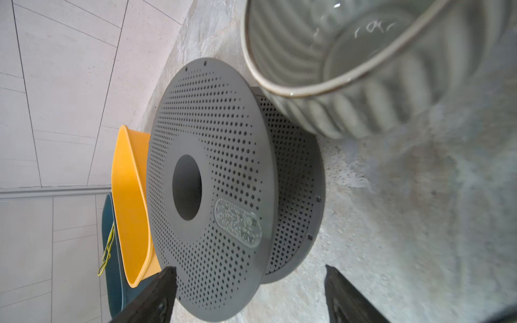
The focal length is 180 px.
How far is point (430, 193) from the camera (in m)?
0.10
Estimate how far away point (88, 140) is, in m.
0.52
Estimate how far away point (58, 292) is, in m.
0.60
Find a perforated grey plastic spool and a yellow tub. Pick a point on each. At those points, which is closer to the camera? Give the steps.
Perforated grey plastic spool: pixel (209, 125), depth ≈ 13.4 cm
Yellow tub: pixel (137, 248), depth ≈ 35.6 cm
Depths: 13.4 < 35.6
Closer to the camera: perforated grey plastic spool
